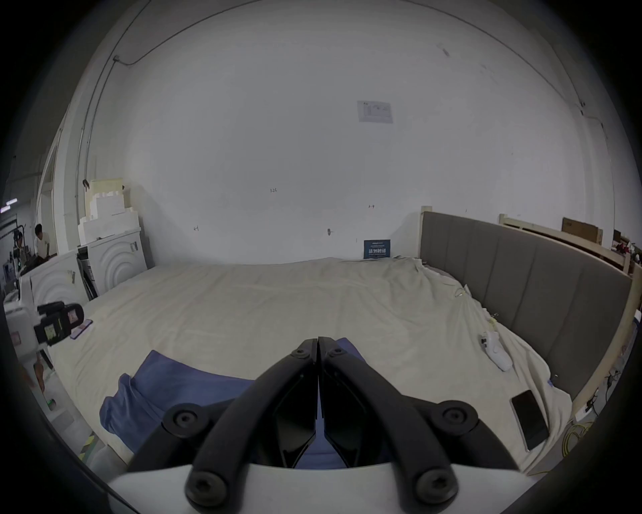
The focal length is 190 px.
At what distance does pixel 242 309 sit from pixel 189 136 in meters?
1.345

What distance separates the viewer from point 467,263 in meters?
0.594

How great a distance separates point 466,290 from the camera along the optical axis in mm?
582

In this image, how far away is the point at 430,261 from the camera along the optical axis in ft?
2.986

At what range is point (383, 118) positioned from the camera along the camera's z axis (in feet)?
3.124

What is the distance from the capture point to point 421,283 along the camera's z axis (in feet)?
2.389

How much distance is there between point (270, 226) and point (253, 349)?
864mm

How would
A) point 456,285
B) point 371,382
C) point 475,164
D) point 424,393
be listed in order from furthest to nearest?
1. point 475,164
2. point 456,285
3. point 424,393
4. point 371,382

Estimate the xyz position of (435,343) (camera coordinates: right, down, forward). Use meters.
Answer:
(0.299, 0.225, 0.409)

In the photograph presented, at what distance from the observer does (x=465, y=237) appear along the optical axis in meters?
0.611

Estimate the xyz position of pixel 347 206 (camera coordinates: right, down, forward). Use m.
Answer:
(0.160, -0.311, 1.128)

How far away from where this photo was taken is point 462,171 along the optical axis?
100.3 centimetres

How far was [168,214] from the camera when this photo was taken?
117.5 cm

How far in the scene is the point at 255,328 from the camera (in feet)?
1.762

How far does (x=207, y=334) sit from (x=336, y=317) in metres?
0.415

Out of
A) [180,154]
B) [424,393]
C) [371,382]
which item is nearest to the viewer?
[371,382]

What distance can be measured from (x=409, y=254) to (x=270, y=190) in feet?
3.265

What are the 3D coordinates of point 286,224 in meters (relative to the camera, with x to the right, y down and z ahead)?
(-0.218, -0.207, 1.173)

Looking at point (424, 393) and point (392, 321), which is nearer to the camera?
point (424, 393)

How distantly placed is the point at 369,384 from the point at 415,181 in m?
1.271

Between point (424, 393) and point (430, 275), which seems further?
point (430, 275)

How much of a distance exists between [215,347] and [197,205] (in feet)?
3.675

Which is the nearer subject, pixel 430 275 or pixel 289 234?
pixel 430 275
